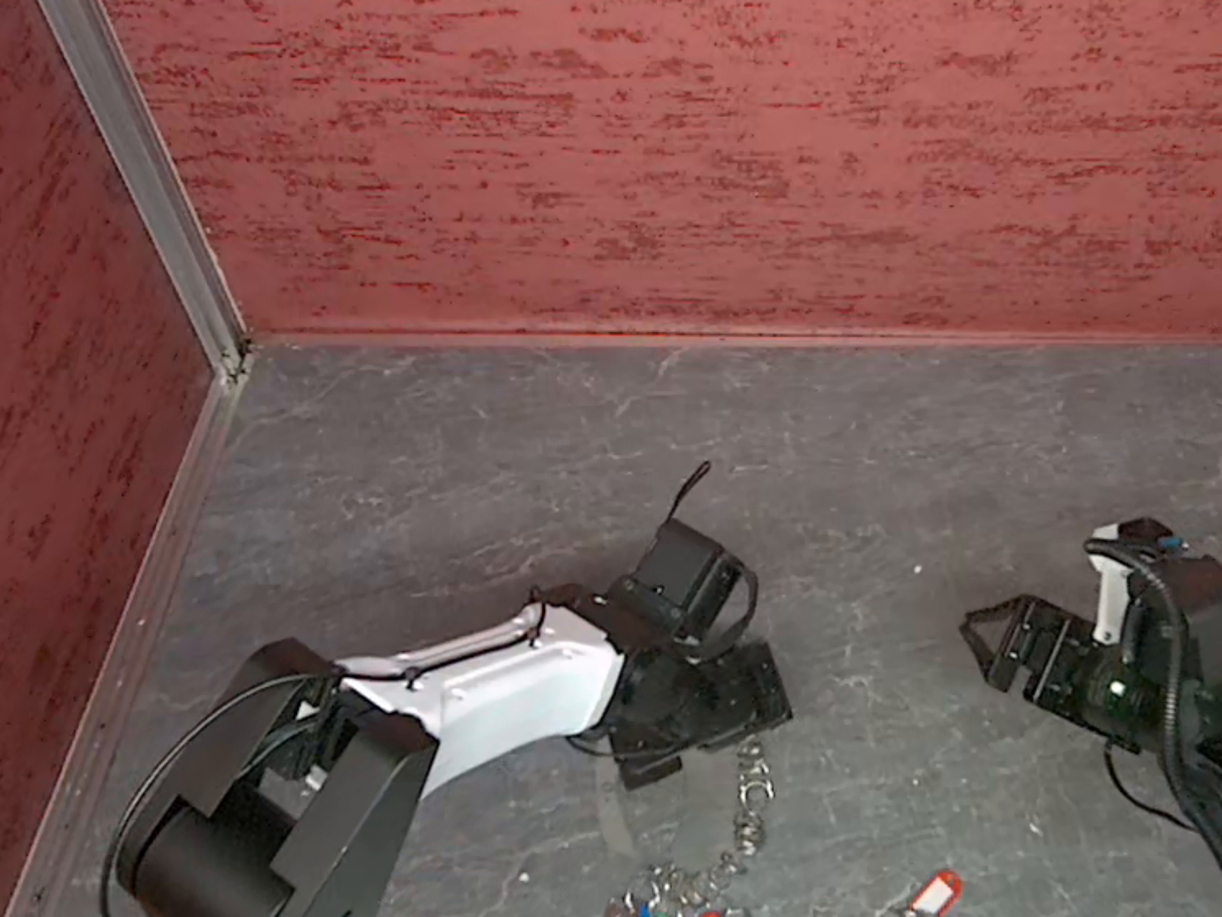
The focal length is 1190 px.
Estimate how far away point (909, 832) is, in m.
0.91
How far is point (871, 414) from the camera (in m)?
1.18
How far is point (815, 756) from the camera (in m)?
0.94
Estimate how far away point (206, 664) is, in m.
1.00
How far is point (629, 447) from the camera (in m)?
1.16
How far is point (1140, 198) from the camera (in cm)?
112.9
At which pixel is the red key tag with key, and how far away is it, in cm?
(940, 896), 87.2 cm
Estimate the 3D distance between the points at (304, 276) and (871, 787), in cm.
75.8
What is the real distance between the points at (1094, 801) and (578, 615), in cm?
47.5
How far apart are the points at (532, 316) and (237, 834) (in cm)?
82.1
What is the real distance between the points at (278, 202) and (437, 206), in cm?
15.7
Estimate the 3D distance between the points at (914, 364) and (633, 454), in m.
0.31
